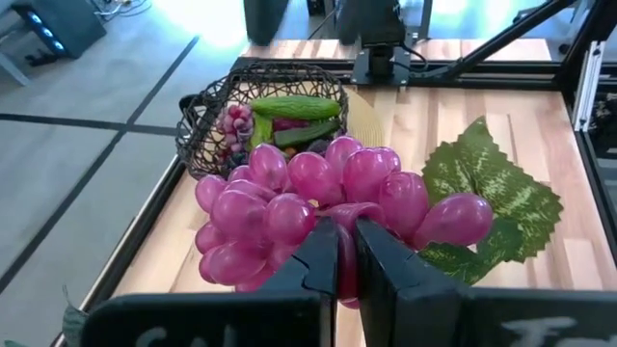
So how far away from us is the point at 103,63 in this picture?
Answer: Approximately 274.6 cm.
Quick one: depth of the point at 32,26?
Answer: About 264.7 cm.
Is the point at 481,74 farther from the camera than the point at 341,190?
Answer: Yes.
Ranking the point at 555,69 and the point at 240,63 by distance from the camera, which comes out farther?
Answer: The point at 240,63 is deeper.
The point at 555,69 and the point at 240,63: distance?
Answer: Somewhere around 72.8 cm.
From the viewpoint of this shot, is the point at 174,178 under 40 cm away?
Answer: No.
